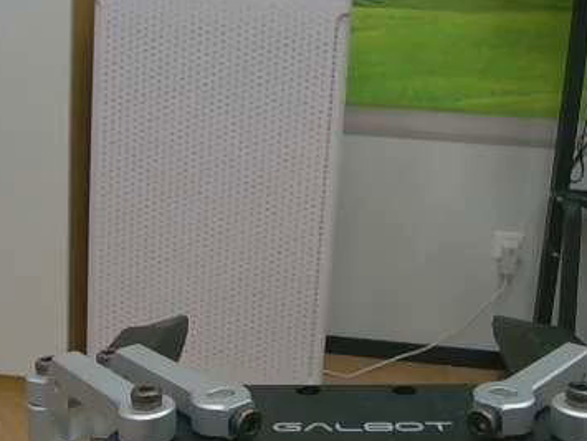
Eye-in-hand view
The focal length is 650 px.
far object the surface at [268, 308] vs the surface at [491, 180]: The surface at [491, 180]
the surface at [439, 149] distance to camera: 192 cm
the surface at [432, 56] depth: 186 cm
the surface at [301, 65] depth value: 139 cm
camera-to-surface at [286, 194] distance: 146 cm
